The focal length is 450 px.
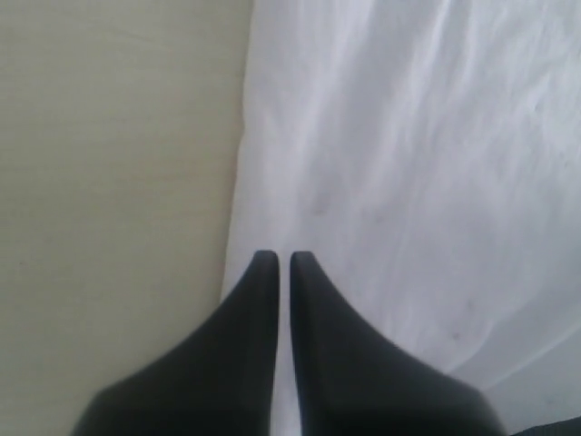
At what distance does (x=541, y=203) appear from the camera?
0.863 ft

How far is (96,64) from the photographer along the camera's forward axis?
0.450 feet

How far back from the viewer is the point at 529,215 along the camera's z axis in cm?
26.1

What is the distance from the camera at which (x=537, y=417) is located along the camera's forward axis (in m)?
0.342

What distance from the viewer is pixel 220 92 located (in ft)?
0.514

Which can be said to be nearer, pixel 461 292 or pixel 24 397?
pixel 24 397

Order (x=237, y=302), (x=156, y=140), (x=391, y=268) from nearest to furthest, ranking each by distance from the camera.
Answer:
(x=237, y=302)
(x=156, y=140)
(x=391, y=268)

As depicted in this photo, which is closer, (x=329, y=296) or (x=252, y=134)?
(x=329, y=296)

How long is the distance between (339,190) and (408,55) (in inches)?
2.47

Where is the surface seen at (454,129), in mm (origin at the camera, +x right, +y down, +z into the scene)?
(79, -32, 213)

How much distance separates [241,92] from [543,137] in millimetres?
178

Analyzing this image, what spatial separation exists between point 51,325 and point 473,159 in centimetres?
19.8

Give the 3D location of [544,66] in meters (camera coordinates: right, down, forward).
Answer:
(0.130, -0.067, 0.230)

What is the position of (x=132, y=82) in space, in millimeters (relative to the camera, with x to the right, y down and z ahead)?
(-50, -37, 143)

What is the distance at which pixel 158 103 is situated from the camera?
149 millimetres

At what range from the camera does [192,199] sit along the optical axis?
164 millimetres

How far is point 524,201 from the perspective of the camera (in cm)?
25.5

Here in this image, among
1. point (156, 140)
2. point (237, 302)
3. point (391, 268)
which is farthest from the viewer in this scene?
point (391, 268)

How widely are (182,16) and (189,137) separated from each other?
3.9 cm

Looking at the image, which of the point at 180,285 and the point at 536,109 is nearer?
the point at 180,285

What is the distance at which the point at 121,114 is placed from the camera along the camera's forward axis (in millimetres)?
144

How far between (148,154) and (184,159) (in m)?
0.012
